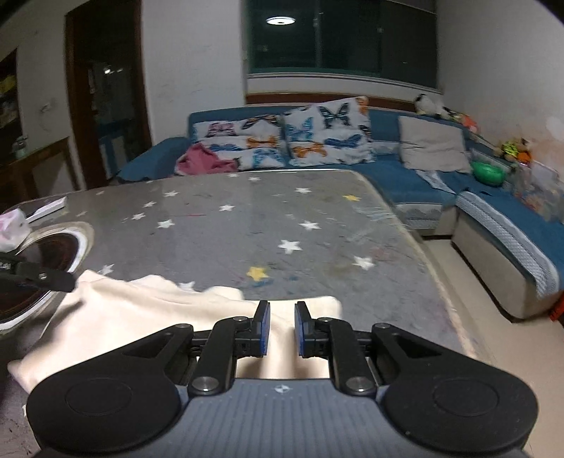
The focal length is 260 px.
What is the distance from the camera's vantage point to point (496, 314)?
35.56 inches

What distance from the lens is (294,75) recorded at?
200.4 cm

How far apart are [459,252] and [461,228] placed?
0.149m

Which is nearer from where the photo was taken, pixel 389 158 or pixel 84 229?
pixel 84 229

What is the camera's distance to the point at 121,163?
2.873 m

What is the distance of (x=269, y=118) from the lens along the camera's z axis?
5.352ft

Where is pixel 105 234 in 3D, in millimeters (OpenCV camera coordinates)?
(-283, -15, 352)

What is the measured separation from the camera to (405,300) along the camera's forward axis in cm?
22.8

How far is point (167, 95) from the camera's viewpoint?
5.427ft

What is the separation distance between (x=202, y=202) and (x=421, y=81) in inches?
116.25

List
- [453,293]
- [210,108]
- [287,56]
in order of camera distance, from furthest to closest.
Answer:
[287,56], [210,108], [453,293]

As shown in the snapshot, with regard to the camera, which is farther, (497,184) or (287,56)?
(287,56)

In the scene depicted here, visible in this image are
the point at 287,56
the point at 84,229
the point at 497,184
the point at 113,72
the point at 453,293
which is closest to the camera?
the point at 453,293

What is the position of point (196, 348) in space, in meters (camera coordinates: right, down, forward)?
(-0.030, 0.037, 0.083)

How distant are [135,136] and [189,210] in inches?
138.43

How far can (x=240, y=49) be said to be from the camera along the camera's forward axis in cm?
152.3

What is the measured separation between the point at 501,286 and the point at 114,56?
430.8cm

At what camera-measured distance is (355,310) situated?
0.727 ft

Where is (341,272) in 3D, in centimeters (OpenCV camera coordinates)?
(6.1, 3.0, 26.6)

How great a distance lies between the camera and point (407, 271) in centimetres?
26.1

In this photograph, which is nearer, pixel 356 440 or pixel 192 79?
pixel 356 440

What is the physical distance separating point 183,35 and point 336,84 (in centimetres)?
140.4

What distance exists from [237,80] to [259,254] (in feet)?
6.109
